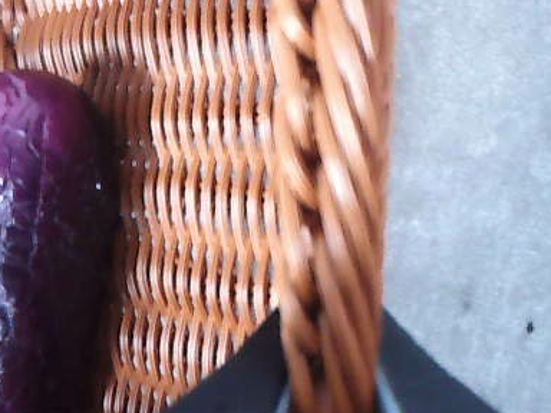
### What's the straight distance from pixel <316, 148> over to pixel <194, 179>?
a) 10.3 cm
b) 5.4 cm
a

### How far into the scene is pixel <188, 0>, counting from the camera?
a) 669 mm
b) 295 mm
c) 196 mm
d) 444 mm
c

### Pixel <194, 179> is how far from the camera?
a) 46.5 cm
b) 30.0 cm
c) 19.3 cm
c

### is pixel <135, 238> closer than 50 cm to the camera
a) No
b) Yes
b

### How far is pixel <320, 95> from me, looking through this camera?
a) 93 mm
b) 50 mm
a

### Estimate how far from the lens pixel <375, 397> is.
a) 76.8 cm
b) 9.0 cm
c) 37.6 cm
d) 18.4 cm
b

